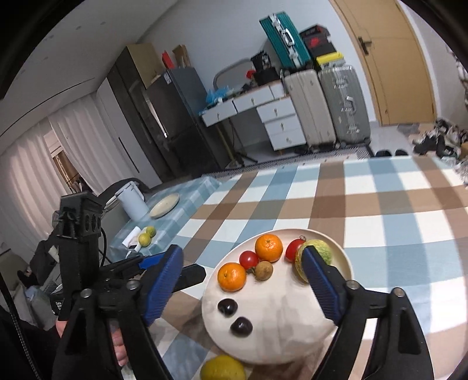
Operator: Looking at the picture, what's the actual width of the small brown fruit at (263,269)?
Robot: About 2.6 centimetres.
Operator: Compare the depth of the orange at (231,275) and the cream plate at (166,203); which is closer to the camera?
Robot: The orange.
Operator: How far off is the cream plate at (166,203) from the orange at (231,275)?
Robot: About 81.0 centimetres.
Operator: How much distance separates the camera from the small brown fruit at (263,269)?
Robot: About 23.1 centimetres.
